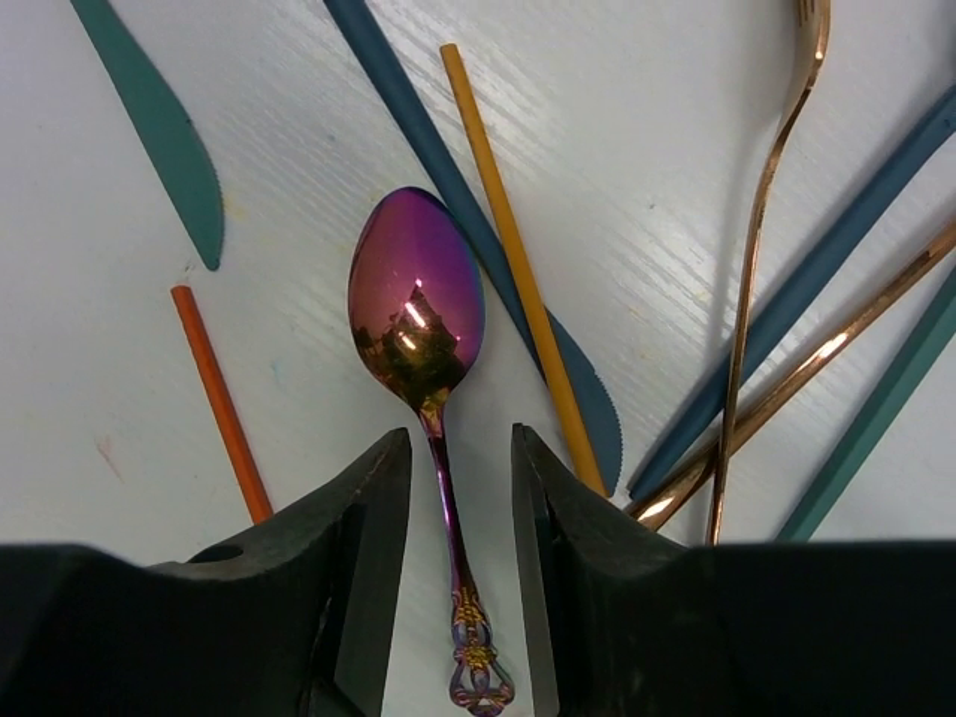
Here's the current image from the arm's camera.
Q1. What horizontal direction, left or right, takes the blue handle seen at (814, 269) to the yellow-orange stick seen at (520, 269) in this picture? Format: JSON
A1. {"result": "left"}

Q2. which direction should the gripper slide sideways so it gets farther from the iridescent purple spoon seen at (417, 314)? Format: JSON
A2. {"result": "right"}

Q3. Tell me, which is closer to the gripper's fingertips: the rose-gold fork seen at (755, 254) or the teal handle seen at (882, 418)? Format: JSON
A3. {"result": "rose-gold fork"}

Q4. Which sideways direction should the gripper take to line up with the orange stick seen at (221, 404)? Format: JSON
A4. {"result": "left"}

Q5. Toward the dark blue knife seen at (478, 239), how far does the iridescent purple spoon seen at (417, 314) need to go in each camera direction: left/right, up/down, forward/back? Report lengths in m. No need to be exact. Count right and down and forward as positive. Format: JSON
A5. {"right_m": 0.01, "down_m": -0.02, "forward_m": 0.01}

